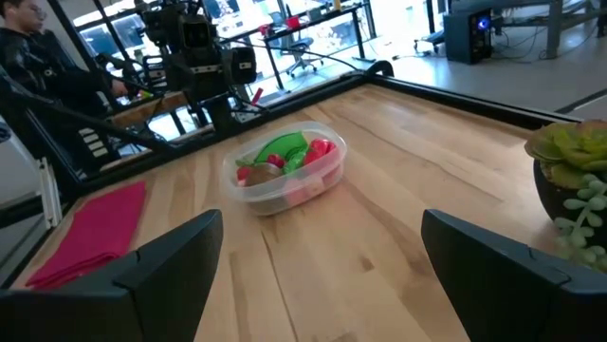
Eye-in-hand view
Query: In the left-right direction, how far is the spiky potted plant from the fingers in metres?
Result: right: 0.183 m
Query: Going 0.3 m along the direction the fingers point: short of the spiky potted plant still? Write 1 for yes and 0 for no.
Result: 0
